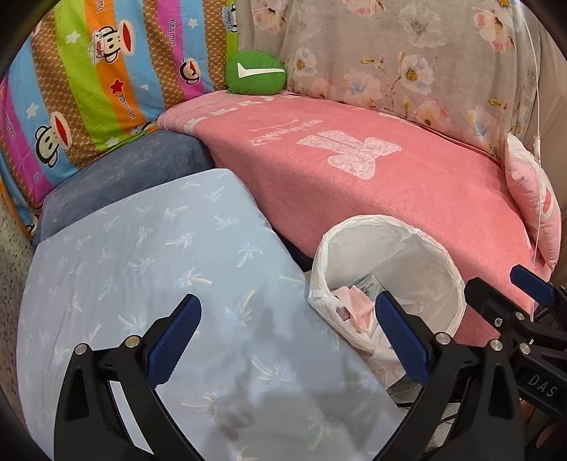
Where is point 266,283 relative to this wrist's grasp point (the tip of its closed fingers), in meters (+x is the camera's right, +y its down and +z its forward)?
(-0.029, 0.036, 0.162)

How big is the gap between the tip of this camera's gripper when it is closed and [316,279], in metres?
0.154

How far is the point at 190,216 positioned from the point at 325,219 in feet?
0.923

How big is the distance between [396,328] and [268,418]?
186 millimetres

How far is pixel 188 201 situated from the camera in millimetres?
420

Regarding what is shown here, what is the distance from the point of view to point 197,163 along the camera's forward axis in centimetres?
73.7

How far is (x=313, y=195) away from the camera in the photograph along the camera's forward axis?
1.528 ft

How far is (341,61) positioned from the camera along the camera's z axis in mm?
774

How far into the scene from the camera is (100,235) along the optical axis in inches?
13.41

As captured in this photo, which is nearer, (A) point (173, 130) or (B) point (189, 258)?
(B) point (189, 258)

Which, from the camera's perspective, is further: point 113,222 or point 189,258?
point 113,222

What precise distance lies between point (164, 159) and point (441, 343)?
81.4 cm

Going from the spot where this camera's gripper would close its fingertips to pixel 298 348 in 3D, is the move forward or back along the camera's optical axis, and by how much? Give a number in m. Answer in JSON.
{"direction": "forward", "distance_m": 0.097}

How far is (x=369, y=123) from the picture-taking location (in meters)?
0.687

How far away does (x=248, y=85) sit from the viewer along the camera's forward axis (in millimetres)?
993

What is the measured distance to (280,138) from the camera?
53.9 cm

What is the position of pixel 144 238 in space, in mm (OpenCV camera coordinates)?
(-269, 12, 342)

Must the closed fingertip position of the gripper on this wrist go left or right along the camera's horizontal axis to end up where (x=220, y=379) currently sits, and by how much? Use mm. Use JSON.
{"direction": "left", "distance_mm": 76}

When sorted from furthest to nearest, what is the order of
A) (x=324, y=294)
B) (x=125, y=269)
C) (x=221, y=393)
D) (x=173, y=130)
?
(x=173, y=130) > (x=125, y=269) > (x=324, y=294) > (x=221, y=393)

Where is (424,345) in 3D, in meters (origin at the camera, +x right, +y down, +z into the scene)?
(0.053, 0.044, 0.064)

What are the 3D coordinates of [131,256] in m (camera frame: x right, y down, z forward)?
(-0.277, 0.043, 0.311)

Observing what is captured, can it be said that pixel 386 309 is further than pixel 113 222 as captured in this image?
No

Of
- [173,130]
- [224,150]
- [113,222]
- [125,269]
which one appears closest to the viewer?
[125,269]

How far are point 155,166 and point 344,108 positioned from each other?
80.6cm

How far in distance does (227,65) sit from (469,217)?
4.316 ft

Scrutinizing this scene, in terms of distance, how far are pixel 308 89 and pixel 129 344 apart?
1.267 meters

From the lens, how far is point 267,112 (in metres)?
0.734
